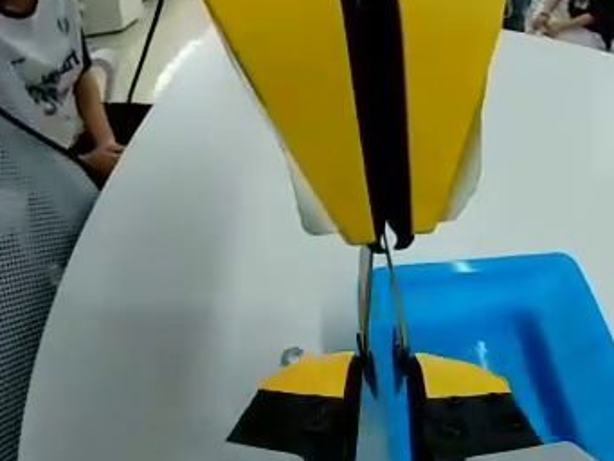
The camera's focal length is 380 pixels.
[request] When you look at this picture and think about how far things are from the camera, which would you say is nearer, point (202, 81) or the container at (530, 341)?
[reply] Going with the container at (530, 341).
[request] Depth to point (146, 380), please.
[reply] 0.196 m from the camera.
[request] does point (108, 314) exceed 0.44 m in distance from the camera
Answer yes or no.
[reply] no
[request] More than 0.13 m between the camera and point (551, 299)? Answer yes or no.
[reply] yes
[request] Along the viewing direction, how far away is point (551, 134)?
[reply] Approximately 0.349 m.
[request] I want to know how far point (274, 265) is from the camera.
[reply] The depth is 0.250 m.
